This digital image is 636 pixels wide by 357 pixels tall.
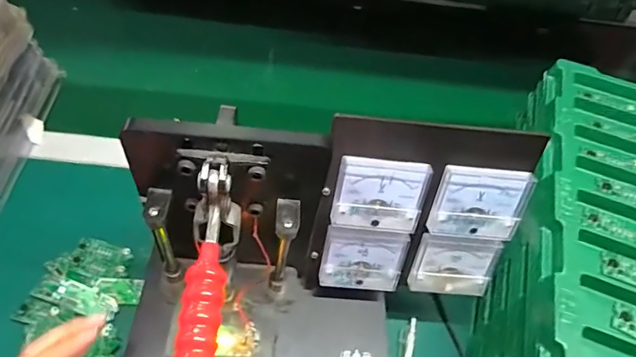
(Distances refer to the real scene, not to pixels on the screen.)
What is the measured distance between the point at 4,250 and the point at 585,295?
0.556m

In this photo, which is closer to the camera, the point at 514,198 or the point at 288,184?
the point at 288,184

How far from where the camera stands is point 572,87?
0.467 m

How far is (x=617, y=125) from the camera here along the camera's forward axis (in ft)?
1.513

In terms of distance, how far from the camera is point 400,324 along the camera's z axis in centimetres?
43.6

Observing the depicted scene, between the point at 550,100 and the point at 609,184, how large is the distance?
10.6cm

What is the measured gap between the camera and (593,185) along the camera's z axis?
0.410m

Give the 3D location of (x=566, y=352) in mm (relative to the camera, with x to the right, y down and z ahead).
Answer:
(163, 114, 302)

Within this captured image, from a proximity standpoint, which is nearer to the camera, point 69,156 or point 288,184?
point 288,184

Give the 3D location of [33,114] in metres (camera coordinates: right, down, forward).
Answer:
(-0.353, -0.079, 0.508)

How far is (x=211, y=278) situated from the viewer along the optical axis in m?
0.210

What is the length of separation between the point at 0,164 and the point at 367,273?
0.410m

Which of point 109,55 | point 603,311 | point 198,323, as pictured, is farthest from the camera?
point 109,55

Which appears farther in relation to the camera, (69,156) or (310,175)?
(69,156)

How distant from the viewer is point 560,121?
0.441 m

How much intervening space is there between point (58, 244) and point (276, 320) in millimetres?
327

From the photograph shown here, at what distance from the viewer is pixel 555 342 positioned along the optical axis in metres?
0.309

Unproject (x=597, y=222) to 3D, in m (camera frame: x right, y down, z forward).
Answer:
(0.235, 0.037, 0.386)

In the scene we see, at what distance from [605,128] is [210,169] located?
1.396ft

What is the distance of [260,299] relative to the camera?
355mm

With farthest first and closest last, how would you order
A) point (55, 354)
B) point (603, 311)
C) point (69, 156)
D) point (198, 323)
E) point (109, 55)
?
point (109, 55) > point (69, 156) > point (603, 311) > point (55, 354) > point (198, 323)

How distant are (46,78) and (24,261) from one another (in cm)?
23.2

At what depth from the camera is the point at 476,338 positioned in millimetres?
426
